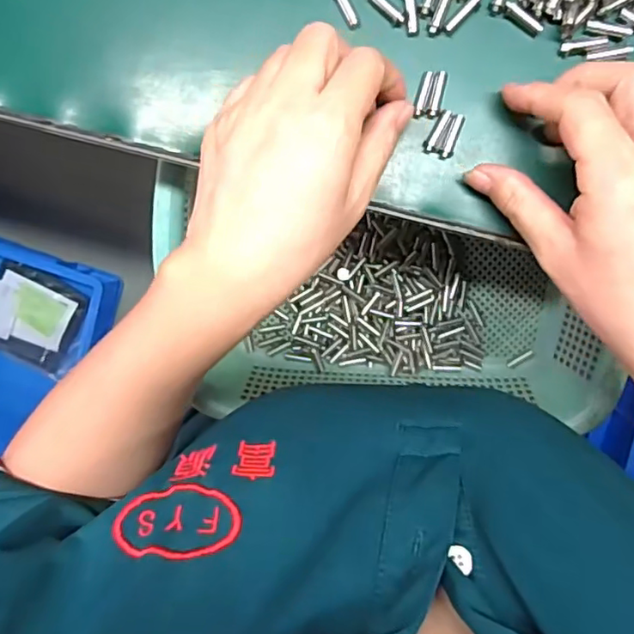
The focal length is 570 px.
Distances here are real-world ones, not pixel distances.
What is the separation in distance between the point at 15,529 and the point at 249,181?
0.181m

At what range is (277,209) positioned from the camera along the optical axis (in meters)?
0.230

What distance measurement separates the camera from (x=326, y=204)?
0.768 feet

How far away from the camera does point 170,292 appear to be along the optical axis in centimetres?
25.0

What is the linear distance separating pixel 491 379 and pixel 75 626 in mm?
327

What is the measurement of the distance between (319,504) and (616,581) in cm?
10.5

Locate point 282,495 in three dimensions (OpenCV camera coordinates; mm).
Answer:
(-14, 70, 223)

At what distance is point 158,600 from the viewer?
0.194 meters

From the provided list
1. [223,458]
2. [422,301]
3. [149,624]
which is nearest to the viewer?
[149,624]

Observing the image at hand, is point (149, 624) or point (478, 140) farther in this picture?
point (478, 140)

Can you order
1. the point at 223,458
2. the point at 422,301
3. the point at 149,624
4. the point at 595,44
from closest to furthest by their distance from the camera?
the point at 149,624 → the point at 223,458 → the point at 595,44 → the point at 422,301

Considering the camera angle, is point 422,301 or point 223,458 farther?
point 422,301

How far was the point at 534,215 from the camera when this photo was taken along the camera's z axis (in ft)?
0.842

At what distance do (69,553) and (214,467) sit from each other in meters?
0.063

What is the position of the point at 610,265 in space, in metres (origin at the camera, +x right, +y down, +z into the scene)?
(0.119, -0.021, 0.231)

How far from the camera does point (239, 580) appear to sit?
200mm

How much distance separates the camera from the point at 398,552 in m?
0.205

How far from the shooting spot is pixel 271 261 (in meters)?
0.236

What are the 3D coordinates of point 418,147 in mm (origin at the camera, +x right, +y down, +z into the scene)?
(51, -85, 286)

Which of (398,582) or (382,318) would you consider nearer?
(398,582)

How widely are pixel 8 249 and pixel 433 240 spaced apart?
2.928 ft

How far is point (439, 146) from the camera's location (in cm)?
28.2

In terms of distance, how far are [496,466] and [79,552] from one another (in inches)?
6.56
